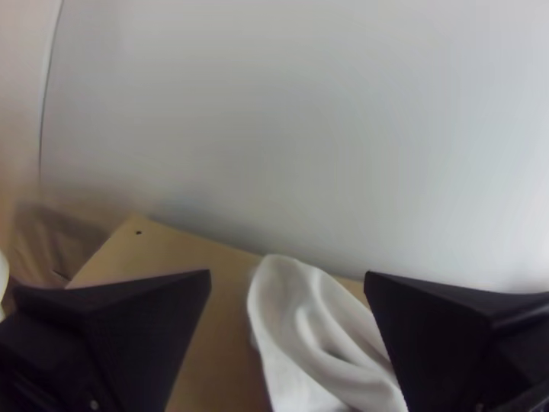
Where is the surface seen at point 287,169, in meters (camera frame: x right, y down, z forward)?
(0.017, -0.048, 0.348)

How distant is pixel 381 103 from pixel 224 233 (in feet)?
0.963

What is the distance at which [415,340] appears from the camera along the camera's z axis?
0.214 ft

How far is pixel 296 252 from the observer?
1.335 ft

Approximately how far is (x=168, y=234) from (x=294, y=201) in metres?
0.176

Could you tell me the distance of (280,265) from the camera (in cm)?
20.1

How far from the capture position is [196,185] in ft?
1.206

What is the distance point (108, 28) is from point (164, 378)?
1.413ft

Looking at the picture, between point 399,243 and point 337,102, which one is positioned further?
point 399,243

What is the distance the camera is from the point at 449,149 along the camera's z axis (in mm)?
313

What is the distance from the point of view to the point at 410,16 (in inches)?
9.33

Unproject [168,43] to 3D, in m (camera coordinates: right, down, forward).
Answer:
(-0.141, -0.213, 0.278)

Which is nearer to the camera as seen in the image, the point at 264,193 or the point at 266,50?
the point at 266,50

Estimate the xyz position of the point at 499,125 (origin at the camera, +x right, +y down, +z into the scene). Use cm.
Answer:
(34.8, -12.9, 28.3)

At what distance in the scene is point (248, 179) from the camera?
358 mm

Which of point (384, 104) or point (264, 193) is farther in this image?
point (264, 193)

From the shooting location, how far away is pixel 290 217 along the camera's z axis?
38.0cm

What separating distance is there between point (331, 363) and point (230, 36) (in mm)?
349

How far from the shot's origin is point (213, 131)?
0.331 meters

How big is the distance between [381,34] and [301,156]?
19.5cm

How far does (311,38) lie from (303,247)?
298 mm
